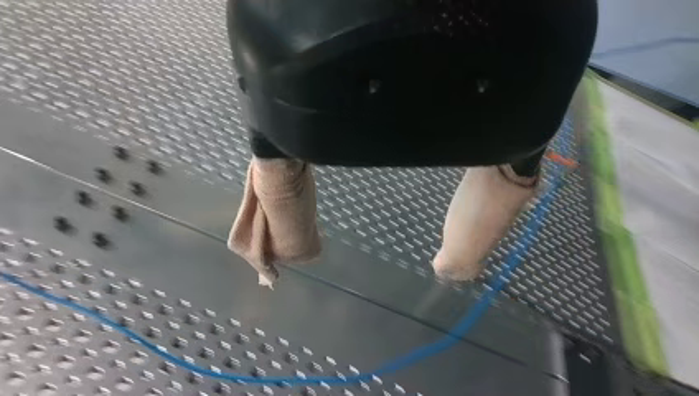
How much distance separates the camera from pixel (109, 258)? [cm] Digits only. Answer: 38.8
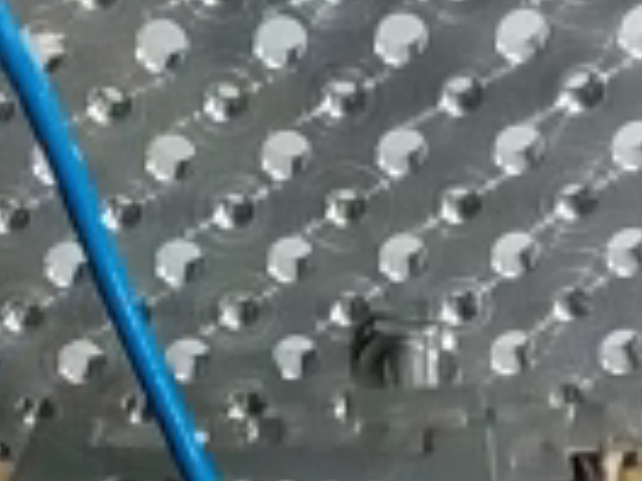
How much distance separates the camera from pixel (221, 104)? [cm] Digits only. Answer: 25.0
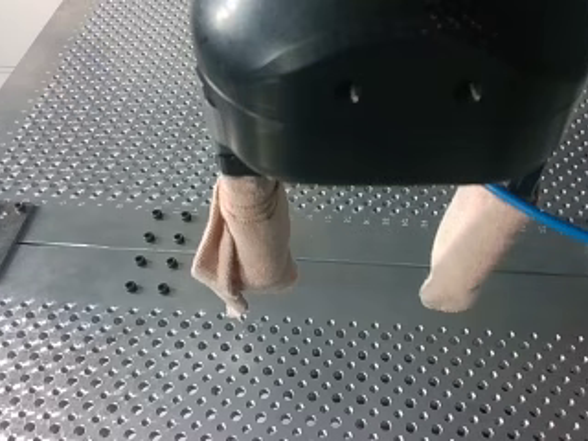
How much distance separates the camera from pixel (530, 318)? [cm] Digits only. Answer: 49.2
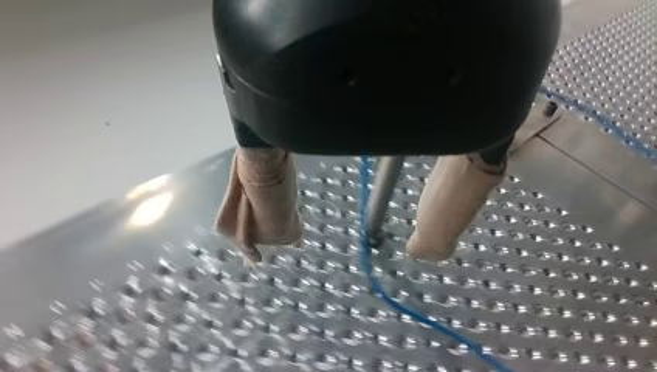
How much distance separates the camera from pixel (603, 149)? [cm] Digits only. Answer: 40.3
